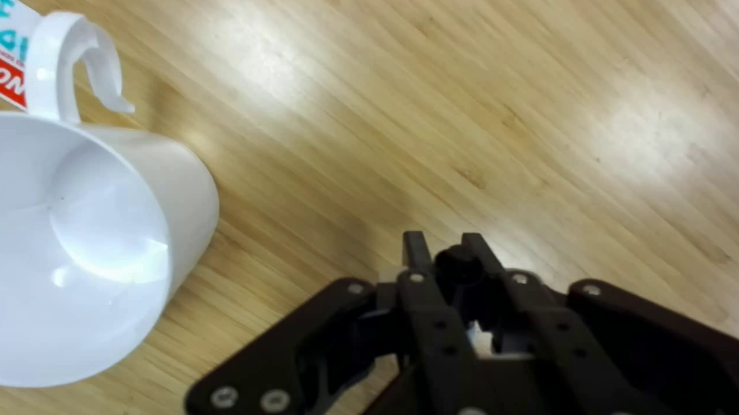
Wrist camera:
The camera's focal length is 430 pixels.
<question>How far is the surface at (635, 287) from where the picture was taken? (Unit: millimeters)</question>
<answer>About 229 millimeters.</answer>
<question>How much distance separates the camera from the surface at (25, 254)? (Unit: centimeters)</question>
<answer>The surface at (25, 254) sits about 15.5 centimeters away.</answer>
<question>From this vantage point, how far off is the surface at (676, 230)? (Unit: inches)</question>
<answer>I'd say 8.9 inches.</answer>
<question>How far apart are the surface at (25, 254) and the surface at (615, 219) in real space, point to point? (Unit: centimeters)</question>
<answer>Straight line: 26.1 centimeters.</answer>
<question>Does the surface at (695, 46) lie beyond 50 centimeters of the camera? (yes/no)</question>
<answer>No</answer>
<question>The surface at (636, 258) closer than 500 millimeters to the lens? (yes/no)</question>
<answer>Yes</answer>
